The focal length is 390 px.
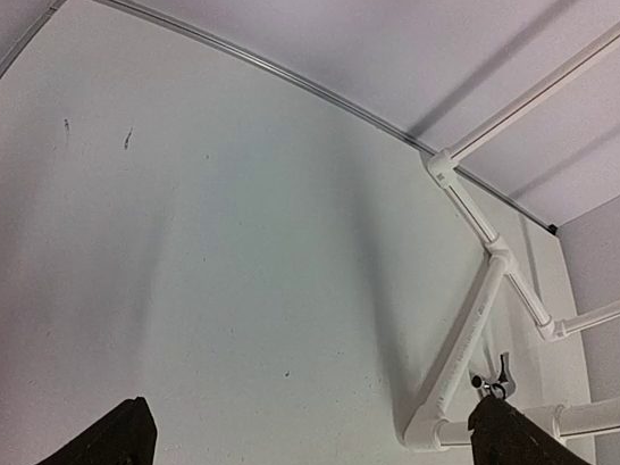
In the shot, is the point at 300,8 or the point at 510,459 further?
the point at 300,8

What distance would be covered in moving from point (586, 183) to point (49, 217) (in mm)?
965

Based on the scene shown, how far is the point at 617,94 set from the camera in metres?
0.501

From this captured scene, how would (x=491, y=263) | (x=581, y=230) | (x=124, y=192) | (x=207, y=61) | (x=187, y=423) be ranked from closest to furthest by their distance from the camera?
(x=187, y=423) < (x=124, y=192) < (x=207, y=61) < (x=491, y=263) < (x=581, y=230)

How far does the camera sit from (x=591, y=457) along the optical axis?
0.572 meters

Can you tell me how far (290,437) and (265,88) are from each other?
15.76 inches

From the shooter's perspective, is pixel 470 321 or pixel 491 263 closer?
pixel 470 321

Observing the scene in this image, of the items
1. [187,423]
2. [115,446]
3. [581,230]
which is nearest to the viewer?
[115,446]

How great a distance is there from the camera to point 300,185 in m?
0.433

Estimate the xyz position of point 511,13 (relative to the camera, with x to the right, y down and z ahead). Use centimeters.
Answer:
(27.1, -29.5, 41.4)

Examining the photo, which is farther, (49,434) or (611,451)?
(611,451)

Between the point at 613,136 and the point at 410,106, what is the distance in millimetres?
445

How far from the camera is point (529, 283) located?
25.71 inches

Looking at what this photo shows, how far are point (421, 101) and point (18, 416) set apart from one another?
2.057 ft

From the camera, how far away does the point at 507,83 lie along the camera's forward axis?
51.9 centimetres

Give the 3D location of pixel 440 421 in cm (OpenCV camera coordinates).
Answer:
(12.7, 18.6, 33.5)

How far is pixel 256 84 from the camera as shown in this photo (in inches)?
18.31

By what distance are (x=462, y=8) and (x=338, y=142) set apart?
25.1cm

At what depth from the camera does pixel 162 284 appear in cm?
30.3

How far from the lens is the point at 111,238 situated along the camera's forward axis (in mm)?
294

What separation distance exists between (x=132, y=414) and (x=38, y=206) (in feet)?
0.878

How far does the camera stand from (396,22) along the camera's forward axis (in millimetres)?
451

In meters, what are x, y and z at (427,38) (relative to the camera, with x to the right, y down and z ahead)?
(0.160, -0.266, 0.468)
